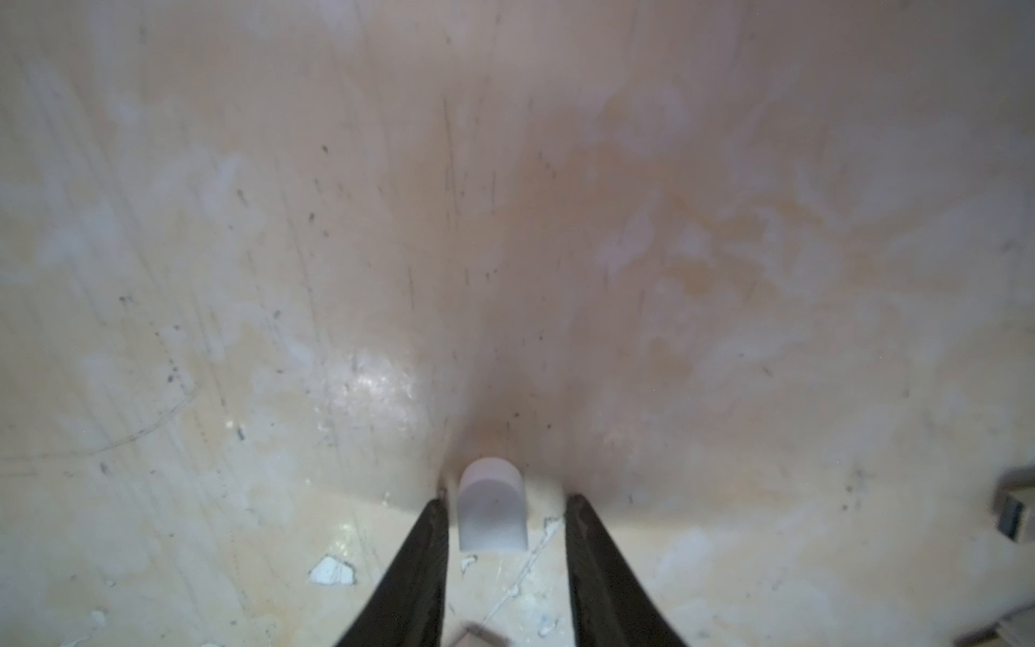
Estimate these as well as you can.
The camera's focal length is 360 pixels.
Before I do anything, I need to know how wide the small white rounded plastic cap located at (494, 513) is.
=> roughly 0.017 m
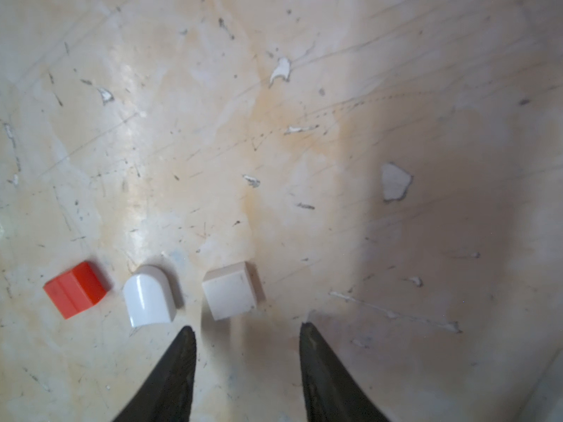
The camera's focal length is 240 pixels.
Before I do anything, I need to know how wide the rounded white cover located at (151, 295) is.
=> roughly 0.018 m
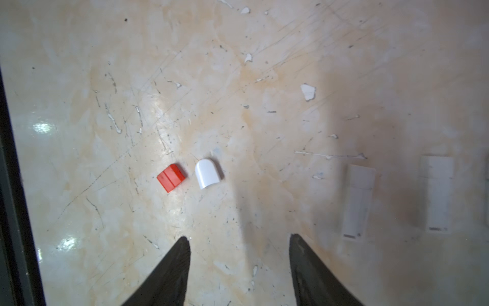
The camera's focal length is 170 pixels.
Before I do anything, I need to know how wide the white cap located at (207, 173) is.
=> roughly 0.018 m
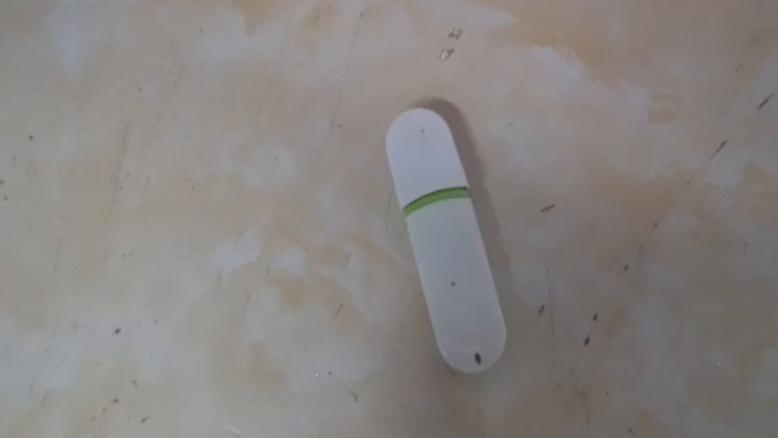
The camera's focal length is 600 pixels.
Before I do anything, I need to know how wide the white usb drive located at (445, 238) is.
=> roughly 0.017 m
